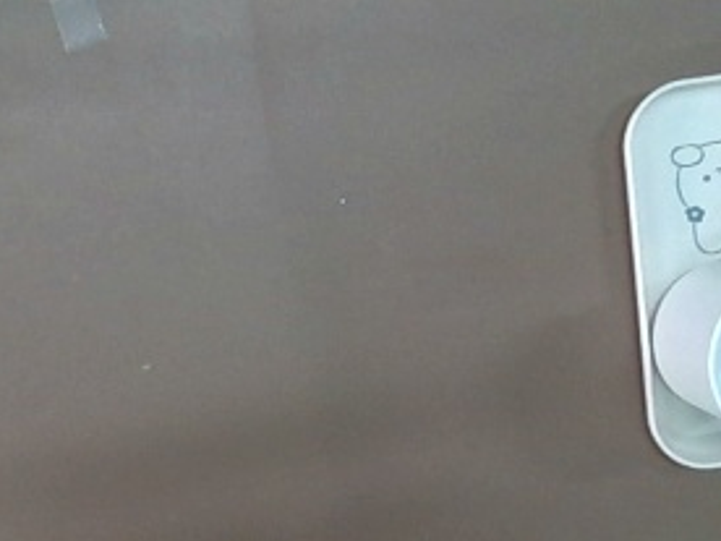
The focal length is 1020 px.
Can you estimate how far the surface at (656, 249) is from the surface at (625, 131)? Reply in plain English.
Somewhere around 6.8 centimetres.
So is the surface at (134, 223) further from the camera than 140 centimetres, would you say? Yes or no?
no
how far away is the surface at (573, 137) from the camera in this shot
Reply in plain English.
Roughly 58.5 centimetres from the viewpoint.
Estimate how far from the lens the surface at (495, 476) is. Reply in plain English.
59.2 centimetres.
